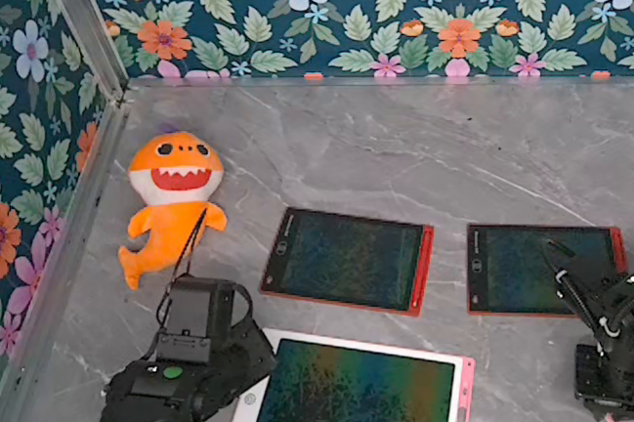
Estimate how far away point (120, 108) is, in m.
1.225
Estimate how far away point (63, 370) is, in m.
0.920
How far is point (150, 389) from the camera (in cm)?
60.2
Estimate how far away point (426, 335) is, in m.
0.942
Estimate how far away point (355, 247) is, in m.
1.019
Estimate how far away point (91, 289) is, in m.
0.987
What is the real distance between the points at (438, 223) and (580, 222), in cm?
21.2
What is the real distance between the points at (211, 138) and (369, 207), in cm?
29.8
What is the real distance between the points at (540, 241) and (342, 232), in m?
0.287
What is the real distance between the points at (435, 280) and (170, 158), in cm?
41.1
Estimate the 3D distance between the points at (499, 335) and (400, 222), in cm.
22.4
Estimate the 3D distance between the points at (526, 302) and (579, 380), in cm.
17.6
